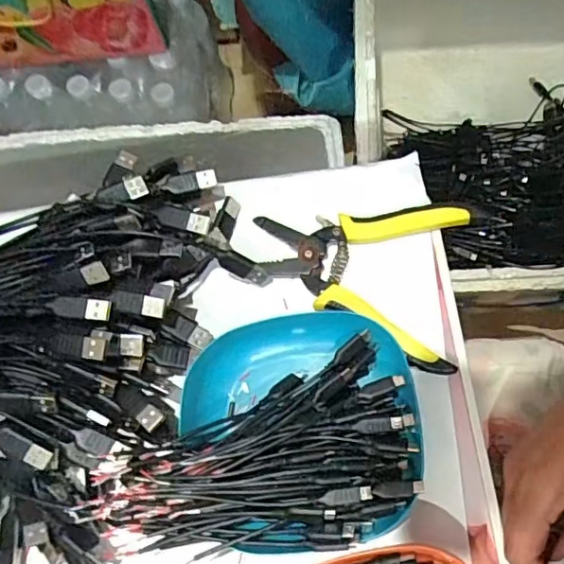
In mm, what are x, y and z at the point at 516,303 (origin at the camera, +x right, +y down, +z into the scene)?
(303, 28, 681)

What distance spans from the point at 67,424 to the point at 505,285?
0.477 meters

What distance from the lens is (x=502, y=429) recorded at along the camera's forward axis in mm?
363

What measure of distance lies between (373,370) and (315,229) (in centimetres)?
11.0

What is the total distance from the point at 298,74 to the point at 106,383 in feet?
1.901

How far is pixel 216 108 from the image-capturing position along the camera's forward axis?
42.41 inches

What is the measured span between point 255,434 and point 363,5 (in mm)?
575

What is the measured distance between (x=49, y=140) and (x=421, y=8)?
53.4 centimetres

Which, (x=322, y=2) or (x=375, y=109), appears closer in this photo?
(x=375, y=109)

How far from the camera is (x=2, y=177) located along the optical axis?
2.723 feet

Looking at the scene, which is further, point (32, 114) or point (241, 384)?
point (32, 114)

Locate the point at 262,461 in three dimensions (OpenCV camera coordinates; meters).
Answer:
(-0.010, 0.104, 0.318)

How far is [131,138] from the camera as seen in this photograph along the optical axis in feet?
2.580

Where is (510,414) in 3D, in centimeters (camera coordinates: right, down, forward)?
(16.1, 9.4, 36.5)

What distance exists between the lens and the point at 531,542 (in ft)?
0.945

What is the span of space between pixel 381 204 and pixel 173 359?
6.91 inches

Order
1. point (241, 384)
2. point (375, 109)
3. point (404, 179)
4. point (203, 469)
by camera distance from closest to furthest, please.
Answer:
point (203, 469) → point (241, 384) → point (404, 179) → point (375, 109)

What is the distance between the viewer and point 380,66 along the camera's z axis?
83.7 centimetres

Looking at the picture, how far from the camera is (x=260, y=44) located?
77.5 centimetres

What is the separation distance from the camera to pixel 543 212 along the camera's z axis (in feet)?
2.077

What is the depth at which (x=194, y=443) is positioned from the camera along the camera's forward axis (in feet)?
1.094

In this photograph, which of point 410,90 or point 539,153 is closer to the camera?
point 539,153

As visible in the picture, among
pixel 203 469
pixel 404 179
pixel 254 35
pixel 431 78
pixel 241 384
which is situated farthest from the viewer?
pixel 431 78
